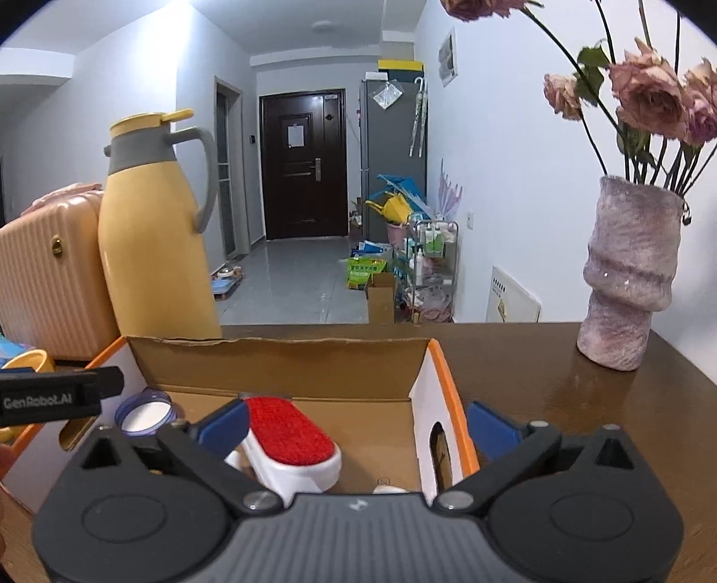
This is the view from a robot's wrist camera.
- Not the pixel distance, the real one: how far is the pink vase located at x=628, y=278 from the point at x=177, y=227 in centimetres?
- Between the pink vase located at x=628, y=278 and the point at x=177, y=227, the distance is 52.5 cm.
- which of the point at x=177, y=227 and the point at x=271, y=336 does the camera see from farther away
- Between the point at x=271, y=336 and the point at x=177, y=227, the one that lies farther from the camera is the point at x=271, y=336.
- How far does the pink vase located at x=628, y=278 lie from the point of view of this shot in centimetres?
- The distance between the lens and the pink vase located at x=628, y=278 is 29.6 cm.
